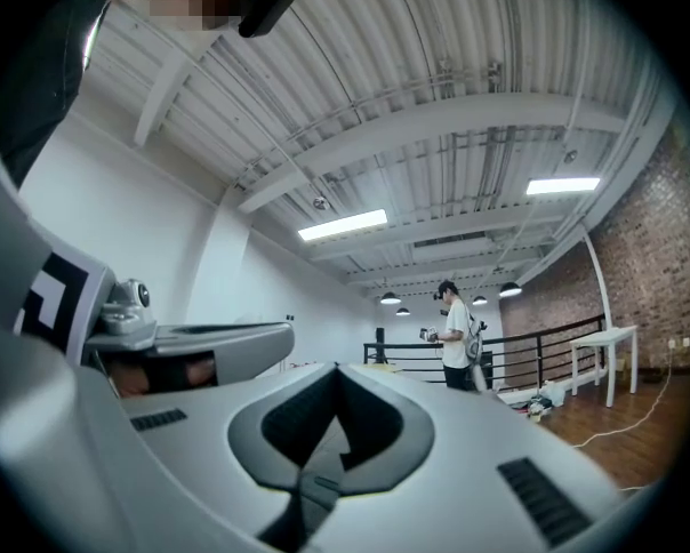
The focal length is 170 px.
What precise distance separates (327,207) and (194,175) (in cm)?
190.8

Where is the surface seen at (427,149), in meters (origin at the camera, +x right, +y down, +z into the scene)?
(0.961, -1.448, 1.587)

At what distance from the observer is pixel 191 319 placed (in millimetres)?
1439

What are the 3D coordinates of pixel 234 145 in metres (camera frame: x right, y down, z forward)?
(-1.299, -1.563, 1.506)

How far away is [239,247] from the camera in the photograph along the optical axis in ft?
6.854

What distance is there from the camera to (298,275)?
3.451 metres

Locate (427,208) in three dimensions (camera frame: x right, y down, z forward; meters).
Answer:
(1.355, -1.100, 2.539)

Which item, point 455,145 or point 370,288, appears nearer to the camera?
point 455,145

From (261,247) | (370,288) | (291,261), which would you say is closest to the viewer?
(261,247)

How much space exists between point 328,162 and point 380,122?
24.97 inches

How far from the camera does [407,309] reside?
5.467 m

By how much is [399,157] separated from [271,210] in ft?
7.011

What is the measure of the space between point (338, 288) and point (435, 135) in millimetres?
4043

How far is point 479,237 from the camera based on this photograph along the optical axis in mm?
2749

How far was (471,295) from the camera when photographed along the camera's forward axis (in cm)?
476.8

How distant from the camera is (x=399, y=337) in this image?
5.293 metres

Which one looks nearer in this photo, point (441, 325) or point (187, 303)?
point (187, 303)

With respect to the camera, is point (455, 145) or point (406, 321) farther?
point (406, 321)

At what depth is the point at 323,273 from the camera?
423.4cm

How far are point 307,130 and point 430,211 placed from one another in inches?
87.67

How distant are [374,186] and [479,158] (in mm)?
1434

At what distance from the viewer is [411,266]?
458.2cm

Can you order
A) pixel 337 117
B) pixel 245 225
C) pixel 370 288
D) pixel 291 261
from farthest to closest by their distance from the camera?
pixel 370 288 > pixel 291 261 > pixel 245 225 > pixel 337 117
